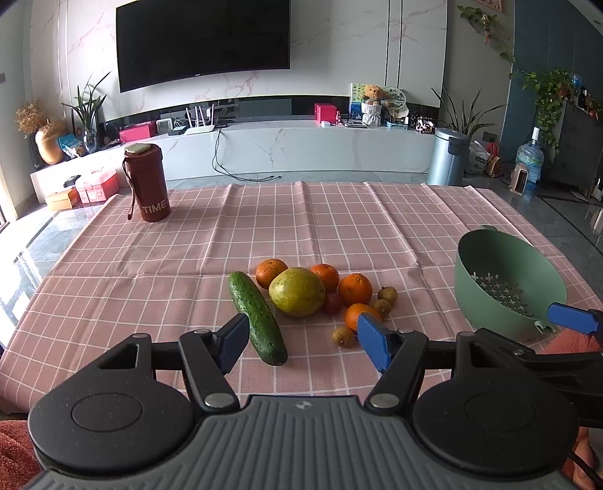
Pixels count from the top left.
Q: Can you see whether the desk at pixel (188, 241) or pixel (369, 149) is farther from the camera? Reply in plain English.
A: Looking at the desk at pixel (188, 241) and pixel (369, 149), the one further back is pixel (369, 149).
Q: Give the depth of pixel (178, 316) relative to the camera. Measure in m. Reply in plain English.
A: From the viewpoint of this photo, pixel (178, 316) is 0.350 metres away.
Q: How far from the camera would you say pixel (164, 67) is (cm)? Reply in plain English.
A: The camera is separated from pixel (164, 67) by 140.1 centimetres.
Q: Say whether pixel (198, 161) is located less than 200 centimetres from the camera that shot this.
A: Yes.
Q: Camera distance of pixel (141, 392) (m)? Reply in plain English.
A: Measured from the camera, pixel (141, 392) is 0.057 metres away.
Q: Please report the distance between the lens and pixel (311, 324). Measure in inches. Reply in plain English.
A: The depth of pixel (311, 324) is 13.7 inches.
